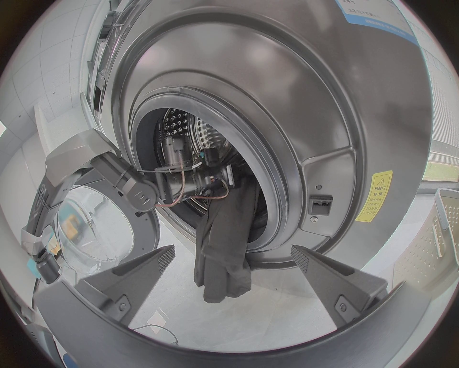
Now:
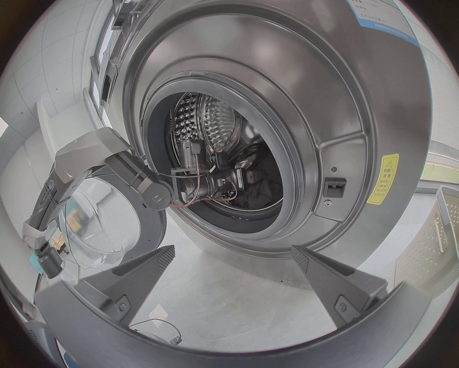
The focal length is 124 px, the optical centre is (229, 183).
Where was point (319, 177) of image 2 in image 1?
[303, 195]
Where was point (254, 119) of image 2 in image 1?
[232, 137]
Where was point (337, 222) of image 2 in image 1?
[326, 237]
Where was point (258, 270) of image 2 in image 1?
[252, 278]
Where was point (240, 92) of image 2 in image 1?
[217, 109]
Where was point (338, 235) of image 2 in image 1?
[326, 249]
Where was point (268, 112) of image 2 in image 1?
[247, 129]
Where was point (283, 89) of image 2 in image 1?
[261, 105]
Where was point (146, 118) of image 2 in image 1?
[133, 131]
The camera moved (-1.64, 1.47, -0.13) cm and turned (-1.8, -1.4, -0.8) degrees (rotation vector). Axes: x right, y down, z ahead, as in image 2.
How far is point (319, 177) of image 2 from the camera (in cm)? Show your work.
In image 1: (303, 195)
Lens distortion: too large to triangulate
Depth ≈ 10.7 cm
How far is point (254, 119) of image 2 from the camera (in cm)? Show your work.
In image 1: (232, 137)
Lens distortion: too large to triangulate
Depth ≈ 10.4 cm
